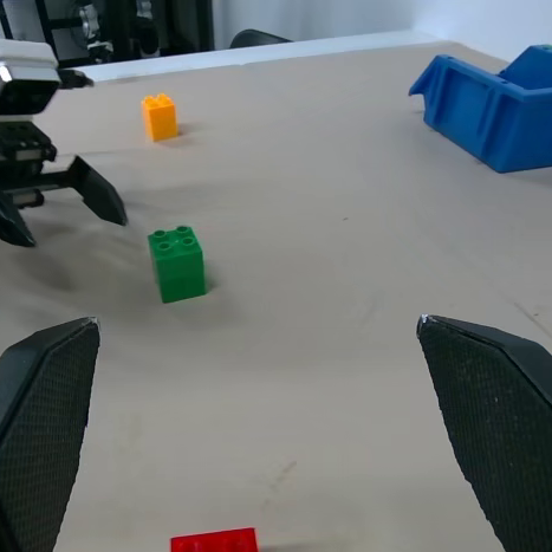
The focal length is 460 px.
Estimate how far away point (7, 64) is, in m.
0.290
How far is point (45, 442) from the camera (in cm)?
7.1
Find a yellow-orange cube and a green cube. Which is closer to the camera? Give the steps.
Yellow-orange cube: at (158, 111), depth ≈ 53.3 cm
Green cube: at (175, 248), depth ≈ 31.4 cm
Comparison: 31.4 < 53.3
Closer: green cube
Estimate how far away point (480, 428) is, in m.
0.079
